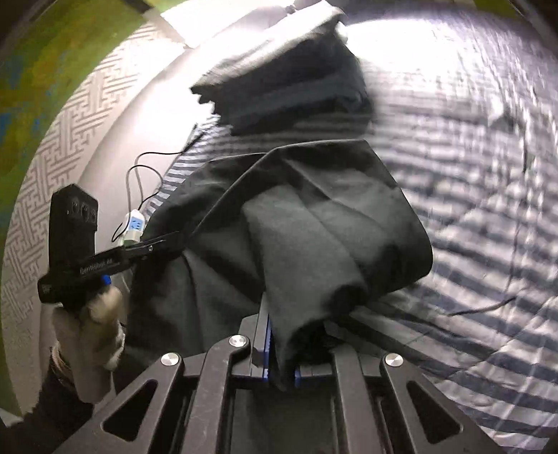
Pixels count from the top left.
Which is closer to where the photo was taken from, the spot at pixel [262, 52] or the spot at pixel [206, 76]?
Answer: The spot at pixel [262, 52] is closest.
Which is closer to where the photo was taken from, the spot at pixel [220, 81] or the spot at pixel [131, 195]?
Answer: The spot at pixel [220, 81] is closest.
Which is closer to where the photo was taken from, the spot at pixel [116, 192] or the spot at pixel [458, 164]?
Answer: The spot at pixel [458, 164] is closest.
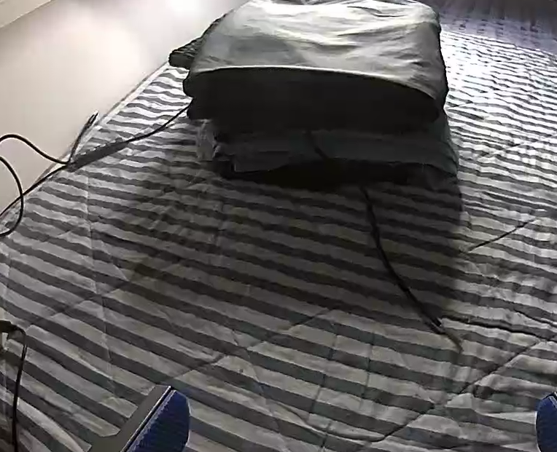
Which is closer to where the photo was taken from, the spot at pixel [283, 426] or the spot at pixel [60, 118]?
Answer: The spot at pixel [283, 426] is closest.
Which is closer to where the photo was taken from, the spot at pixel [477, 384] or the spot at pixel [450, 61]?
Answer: The spot at pixel [477, 384] is closest.
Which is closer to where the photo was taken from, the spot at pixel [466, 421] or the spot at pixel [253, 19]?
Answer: The spot at pixel [466, 421] is closest.
